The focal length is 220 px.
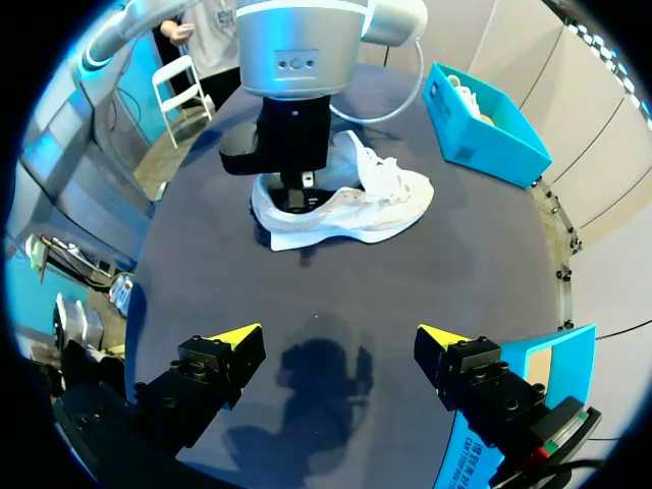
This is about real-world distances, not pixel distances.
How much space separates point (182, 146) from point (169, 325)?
6.573 ft

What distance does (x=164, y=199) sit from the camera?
35.7 cm

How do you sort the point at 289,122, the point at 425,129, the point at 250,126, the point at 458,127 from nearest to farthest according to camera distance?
the point at 289,122
the point at 250,126
the point at 458,127
the point at 425,129

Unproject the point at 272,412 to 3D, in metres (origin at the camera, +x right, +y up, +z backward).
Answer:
(-0.101, -0.239, -0.240)

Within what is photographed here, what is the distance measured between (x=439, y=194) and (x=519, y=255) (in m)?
0.24

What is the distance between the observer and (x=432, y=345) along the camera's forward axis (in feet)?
0.32

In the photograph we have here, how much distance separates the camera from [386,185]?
27.8 cm

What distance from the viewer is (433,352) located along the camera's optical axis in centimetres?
9.4

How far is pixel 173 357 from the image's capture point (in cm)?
25.0

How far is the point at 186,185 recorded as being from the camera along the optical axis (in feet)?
1.22

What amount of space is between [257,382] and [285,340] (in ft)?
0.27

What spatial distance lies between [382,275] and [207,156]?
18.47 inches

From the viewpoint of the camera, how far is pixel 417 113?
0.50m

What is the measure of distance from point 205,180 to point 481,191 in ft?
2.03

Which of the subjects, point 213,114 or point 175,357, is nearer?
point 175,357

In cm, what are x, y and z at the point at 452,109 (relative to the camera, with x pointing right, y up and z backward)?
(26.2, 32.9, -36.9)

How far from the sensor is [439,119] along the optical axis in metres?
0.45

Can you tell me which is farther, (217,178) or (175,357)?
(217,178)

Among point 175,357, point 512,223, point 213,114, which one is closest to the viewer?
point 175,357

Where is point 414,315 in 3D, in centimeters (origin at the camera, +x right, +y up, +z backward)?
(11.3, -9.9, -30.6)

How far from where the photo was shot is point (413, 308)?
1.016 ft

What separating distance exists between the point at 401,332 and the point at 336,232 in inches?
7.10

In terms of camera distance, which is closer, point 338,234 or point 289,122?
point 289,122
